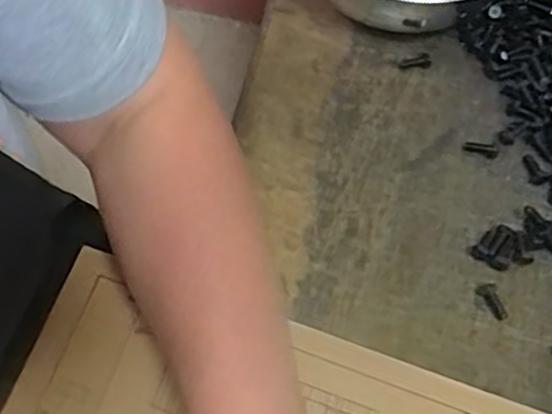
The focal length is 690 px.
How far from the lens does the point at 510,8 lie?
44.2 cm

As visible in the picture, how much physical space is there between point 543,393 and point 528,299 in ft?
0.16

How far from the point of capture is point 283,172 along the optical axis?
415 mm

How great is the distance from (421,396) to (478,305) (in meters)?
0.06

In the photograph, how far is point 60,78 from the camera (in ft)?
0.88

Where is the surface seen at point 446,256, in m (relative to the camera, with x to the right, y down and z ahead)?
(0.095, 0.027, 0.398)

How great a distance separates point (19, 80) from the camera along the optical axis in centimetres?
26.4

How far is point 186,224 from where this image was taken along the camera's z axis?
28.8cm

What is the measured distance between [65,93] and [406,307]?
8.50 inches

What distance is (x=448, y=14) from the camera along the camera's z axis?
1.416ft

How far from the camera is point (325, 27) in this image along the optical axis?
45.3 cm

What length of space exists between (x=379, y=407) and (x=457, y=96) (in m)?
0.20

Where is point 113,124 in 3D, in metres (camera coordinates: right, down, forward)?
(-0.073, -0.037, 0.302)

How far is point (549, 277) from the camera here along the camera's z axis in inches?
15.39

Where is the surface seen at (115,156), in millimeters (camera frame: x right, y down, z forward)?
(-71, -23, 300)

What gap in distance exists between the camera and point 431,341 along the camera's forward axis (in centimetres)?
37.8

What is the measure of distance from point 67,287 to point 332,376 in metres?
0.15

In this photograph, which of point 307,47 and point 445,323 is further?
point 307,47

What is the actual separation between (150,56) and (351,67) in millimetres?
193
